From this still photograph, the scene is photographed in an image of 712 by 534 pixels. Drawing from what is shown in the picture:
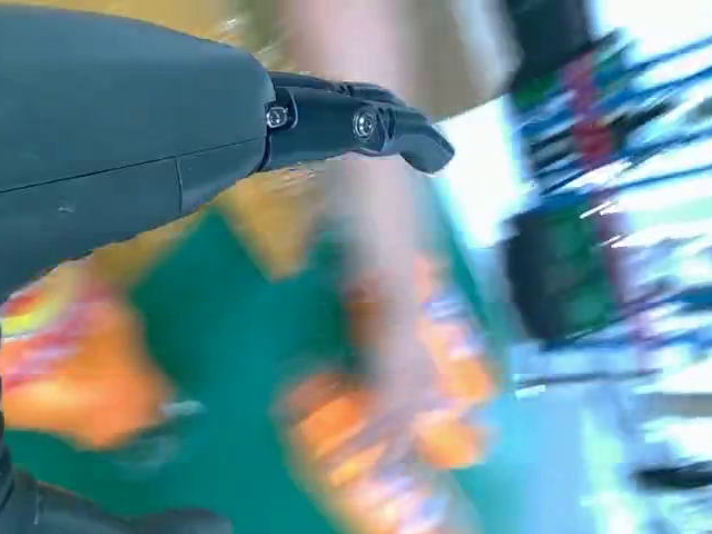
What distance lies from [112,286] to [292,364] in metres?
0.17

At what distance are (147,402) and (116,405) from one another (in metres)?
0.02

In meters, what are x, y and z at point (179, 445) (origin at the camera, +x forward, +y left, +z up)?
(0.292, 0.111, -0.113)

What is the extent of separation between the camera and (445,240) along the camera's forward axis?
2.293 feet

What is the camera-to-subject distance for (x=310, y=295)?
1.405ft

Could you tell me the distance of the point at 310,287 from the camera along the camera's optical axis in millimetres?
430

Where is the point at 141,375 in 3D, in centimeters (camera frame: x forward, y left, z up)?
(27.4, 12.7, -6.4)

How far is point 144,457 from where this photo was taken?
269 mm

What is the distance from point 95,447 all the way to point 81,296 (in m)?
0.08

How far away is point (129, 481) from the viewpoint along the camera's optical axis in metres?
0.26

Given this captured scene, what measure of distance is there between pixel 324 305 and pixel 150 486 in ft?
0.71

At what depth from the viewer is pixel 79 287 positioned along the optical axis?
0.805ft

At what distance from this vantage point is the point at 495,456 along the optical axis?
74.0 cm

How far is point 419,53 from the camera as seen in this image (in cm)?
66.8

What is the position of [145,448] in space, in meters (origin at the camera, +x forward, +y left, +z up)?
(0.270, 0.124, -0.107)

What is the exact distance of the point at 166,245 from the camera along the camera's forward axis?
307 millimetres

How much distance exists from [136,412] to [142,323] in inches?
2.08
